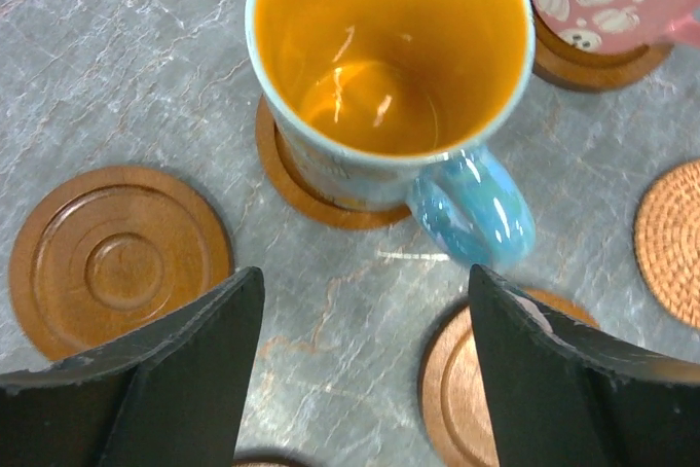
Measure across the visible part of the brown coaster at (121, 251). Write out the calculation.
Actual size ≈ 10.6 cm
Edge pixels: (12, 299), (206, 202)
Size in pixels = √((206 − 12)² + (299 − 202)²) = 217 px
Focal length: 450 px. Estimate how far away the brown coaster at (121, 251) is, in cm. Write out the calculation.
Distance from the camera = focal length × actual size / size in pixels = 450 × 10.6 / 217 = 22.0 cm
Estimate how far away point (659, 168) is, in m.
0.260
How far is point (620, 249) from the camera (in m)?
0.254
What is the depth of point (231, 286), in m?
0.122
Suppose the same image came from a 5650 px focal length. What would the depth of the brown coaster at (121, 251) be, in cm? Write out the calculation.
Distance from the camera = focal length × actual size / size in pixels = 5650 × 10.6 / 217 = 276.0 cm
